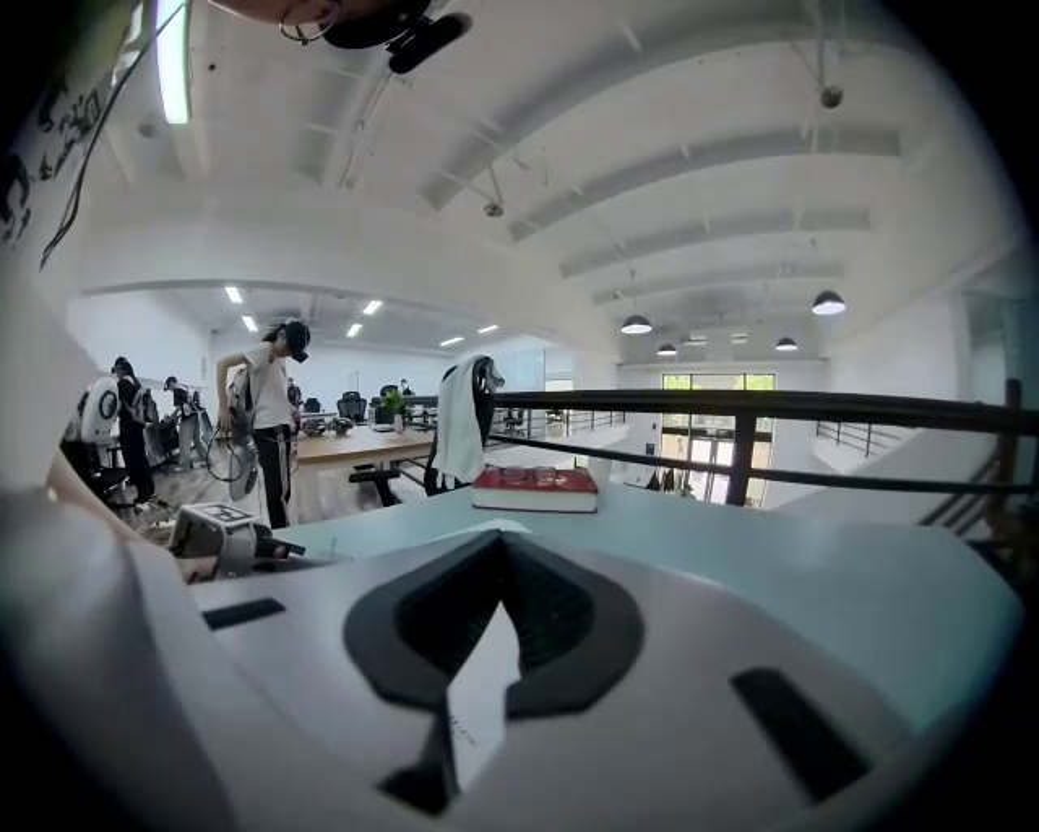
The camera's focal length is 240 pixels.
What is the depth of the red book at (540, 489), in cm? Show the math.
Actual size ~ 27.2 cm
Endpoints: (471, 488), (598, 491)
Apparent size = sqrt((598 - 471)**2 + (491 - 488)**2) = 127 px
Distance = focal length * actual size / apparent size = 240 * 27.2 / 127 = 51.4 cm
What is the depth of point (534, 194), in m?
2.752
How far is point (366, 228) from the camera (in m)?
2.366
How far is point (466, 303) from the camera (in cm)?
343.1
